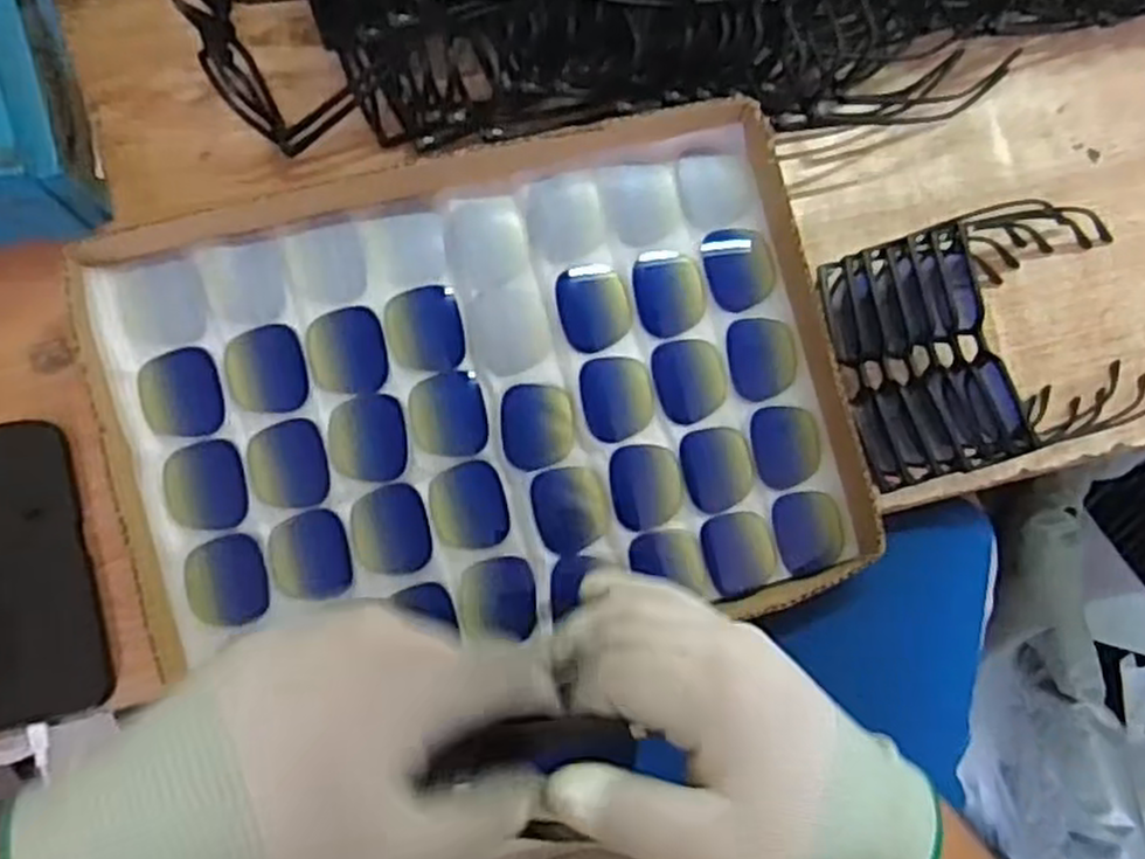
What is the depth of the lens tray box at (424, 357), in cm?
52.7
